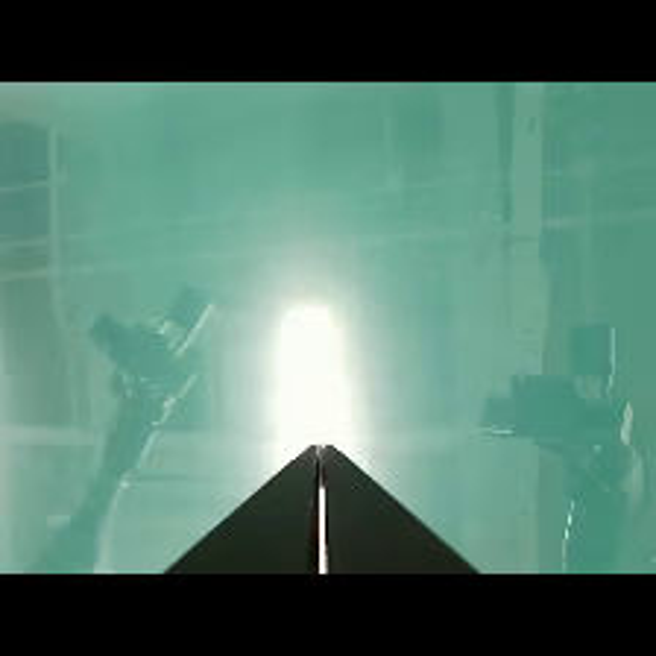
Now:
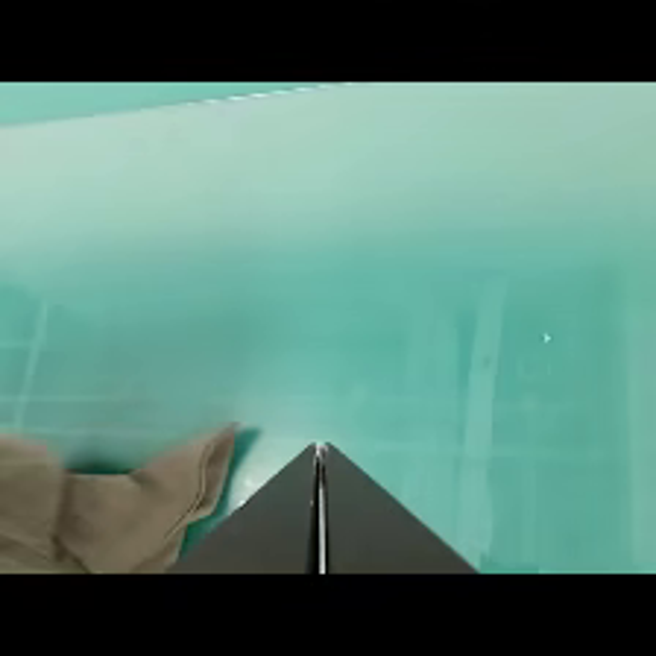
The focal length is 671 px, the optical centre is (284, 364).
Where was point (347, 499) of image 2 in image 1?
on the gripper
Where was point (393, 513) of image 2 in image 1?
on the gripper
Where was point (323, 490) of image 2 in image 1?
on the gripper
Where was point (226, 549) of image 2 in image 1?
on the gripper
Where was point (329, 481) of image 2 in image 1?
on the gripper
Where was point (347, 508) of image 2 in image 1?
on the gripper
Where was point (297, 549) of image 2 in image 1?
on the gripper
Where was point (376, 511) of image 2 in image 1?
on the gripper
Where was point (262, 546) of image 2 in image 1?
on the gripper
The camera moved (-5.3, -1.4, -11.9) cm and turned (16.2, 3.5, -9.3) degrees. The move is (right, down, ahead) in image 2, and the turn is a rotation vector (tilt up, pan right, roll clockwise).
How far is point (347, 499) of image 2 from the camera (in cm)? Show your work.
In image 1: it moves with the camera, so can't triangulate
Depth: about 13.2 cm
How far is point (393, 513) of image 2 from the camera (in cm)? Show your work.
In image 1: it moves with the camera, so can't triangulate
Depth: about 12.5 cm
